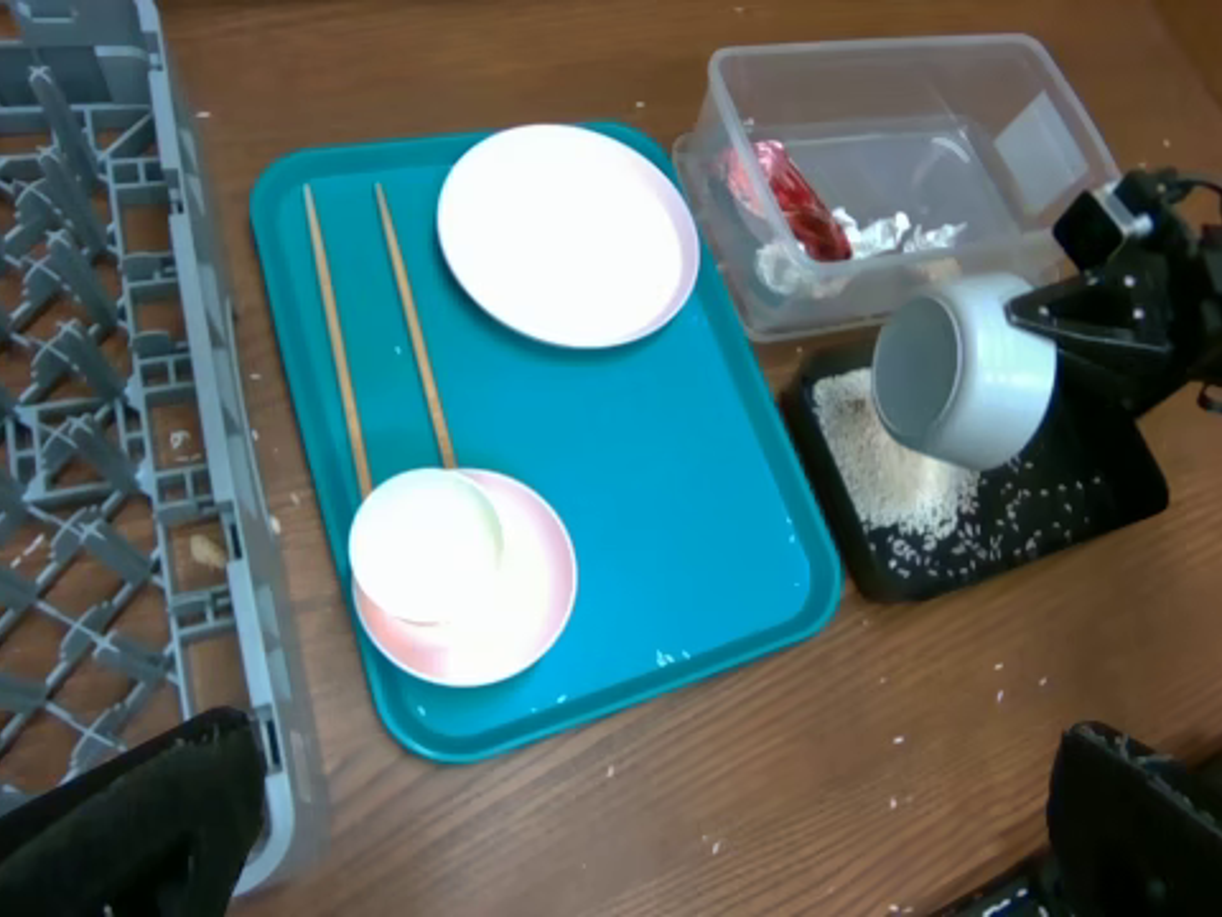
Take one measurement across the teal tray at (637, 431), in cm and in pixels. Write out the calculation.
Physical size ≈ 30.5 cm
Edges: (314, 480), (742, 338)
Apparent size = √((742 − 314)² + (480 − 338)²) = 451 px
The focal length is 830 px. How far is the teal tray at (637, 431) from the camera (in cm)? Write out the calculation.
Distance from the camera = focal length × physical size / apparent size = 830 × 30.5 / 451 = 56.1 cm
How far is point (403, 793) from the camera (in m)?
0.449
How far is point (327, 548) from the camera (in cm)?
48.4
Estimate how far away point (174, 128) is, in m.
0.442
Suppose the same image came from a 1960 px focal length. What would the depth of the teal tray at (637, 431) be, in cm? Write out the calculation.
Distance from the camera = focal length × physical size / apparent size = 1960 × 30.5 / 451 = 132.5 cm
